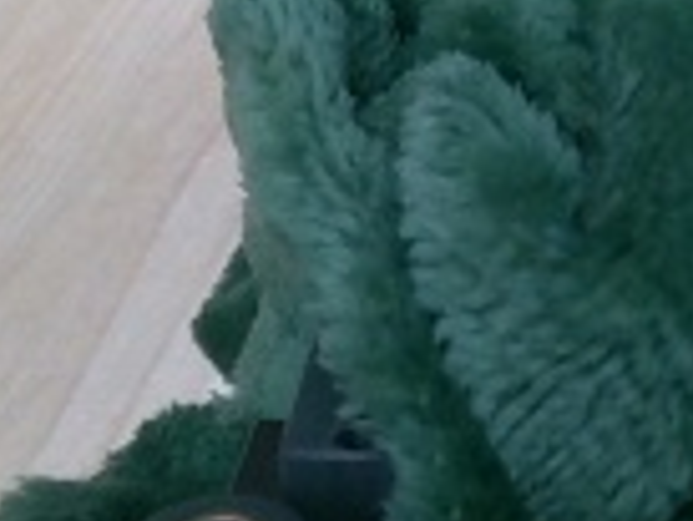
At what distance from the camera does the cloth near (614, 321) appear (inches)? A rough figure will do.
About 3 inches
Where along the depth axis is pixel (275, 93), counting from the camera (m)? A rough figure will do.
About 0.09 metres
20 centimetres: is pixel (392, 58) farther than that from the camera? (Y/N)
N
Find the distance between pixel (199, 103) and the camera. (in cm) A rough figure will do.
About 22 centimetres
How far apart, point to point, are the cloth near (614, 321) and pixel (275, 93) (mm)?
About 34 millimetres
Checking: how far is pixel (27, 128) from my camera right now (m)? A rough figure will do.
About 0.22 metres
